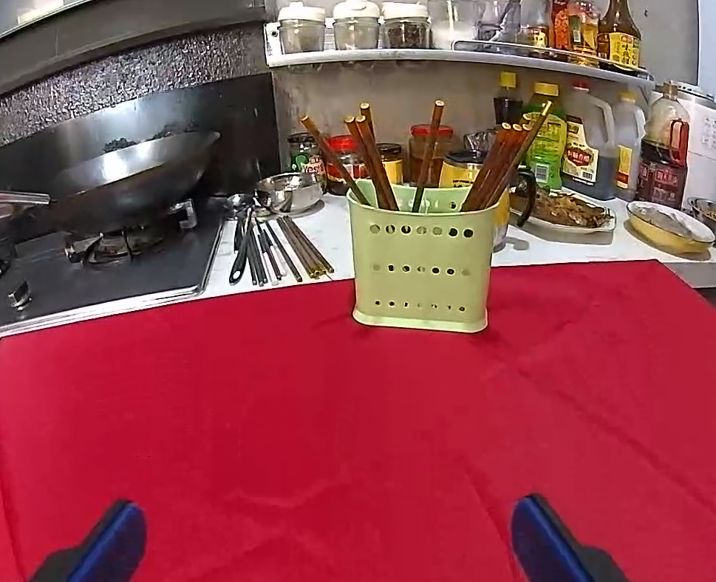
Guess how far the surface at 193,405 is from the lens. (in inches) Roughly 14.6in.
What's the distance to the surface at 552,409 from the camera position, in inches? I'd say 13.9in.
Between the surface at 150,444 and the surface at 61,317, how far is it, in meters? The distance is about 0.315m.
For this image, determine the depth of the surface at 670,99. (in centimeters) The surface at 670,99 sits about 72.0cm away.
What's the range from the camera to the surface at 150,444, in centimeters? Its depth is about 33.1cm.
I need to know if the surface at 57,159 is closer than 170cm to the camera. yes
